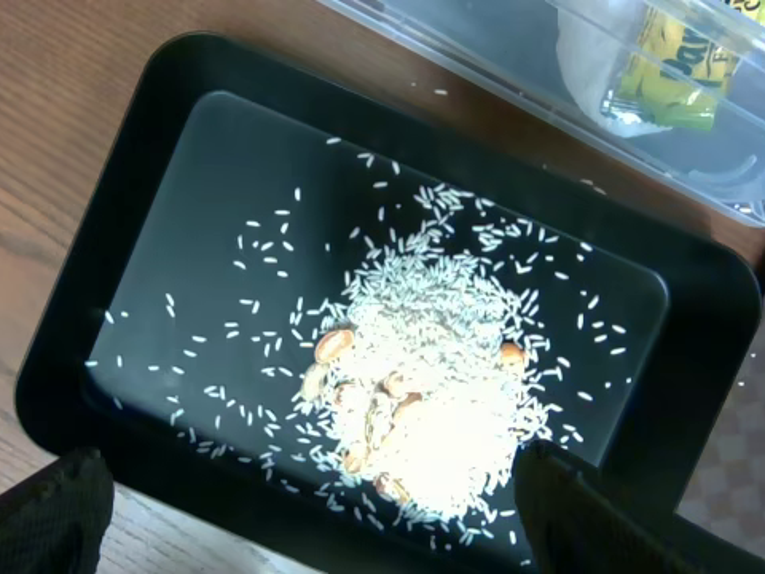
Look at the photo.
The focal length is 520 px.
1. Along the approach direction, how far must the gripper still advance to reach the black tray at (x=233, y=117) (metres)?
0.189m
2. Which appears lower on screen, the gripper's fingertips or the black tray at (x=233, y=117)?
The gripper's fingertips
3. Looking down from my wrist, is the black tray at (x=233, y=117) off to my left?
Yes
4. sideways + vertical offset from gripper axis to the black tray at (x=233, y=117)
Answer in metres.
0.035m to the left / 0.036m up
